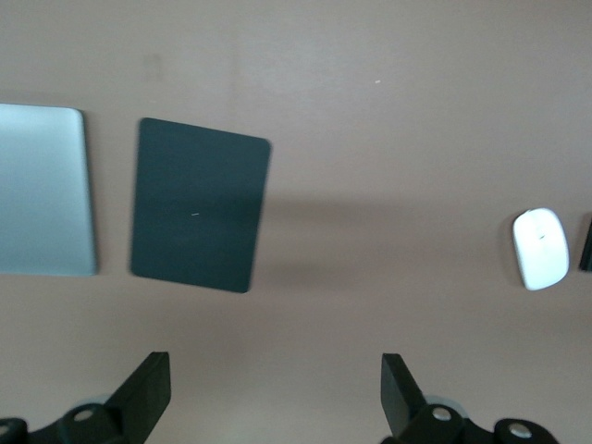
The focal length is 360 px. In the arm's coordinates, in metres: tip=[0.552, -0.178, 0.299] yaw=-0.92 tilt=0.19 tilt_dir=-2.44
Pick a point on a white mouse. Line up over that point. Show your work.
White mouse: at (539, 236)
Going straight down, the gripper lands at: (288, 208)
Offset right in the image ≈ 0.324 m
Offset up in the image ≈ -0.040 m
Image right, in the arm's axes = (cos(yaw), sin(yaw)) = (cos(-0.92), sin(-0.92)) = (0.606, -0.796)
Image up, in the arm's axes = (-sin(yaw), cos(yaw)) = (0.796, 0.606)
Move = offset right * image right + offset up * image up = 0.324 * (0.606, -0.796) + (-0.040) * (0.796, 0.606) = (0.165, -0.282) m
Target = tip + move = (0.552, -0.178) + (0.165, -0.282) = (0.717, -0.460) m
Distance to move = sqrt(0.165^2 + (-0.282)^2) = 0.327 m
Lined up to begin with (within 0.02 m)? 0.327 >= 0.02, so no
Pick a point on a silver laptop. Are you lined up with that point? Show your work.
Silver laptop: at (46, 215)
Going straight down, the gripper lands at: (288, 208)
Offset right in the image ≈ -0.299 m
Offset up in the image ≈ 0.002 m
Image right, in the arm's axes = (cos(yaw), sin(yaw)) = (cos(-0.92), sin(-0.92)) = (0.606, -0.796)
Image up, in the arm's axes = (-sin(yaw), cos(yaw)) = (0.796, 0.606)
Move = offset right * image right + offset up * image up = -0.299 * (0.606, -0.796) + 0.002 * (0.796, 0.606) = (-0.180, 0.239) m
Target = tip + move = (0.552, -0.178) + (-0.180, 0.239) = (0.372, 0.061) m
Distance to move = sqrt((-0.180)^2 + 0.239^2) = 0.299 m
Lined up (within 0.02 m)? 0.299 >= 0.02, so no
